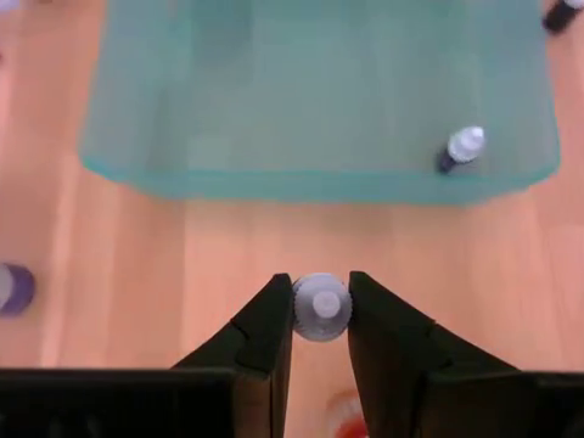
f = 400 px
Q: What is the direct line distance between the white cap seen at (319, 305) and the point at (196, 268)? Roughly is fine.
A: 0.18 m.
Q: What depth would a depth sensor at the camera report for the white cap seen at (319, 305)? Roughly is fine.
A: 0.09 m.
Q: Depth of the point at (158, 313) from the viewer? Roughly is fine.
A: 0.25 m.
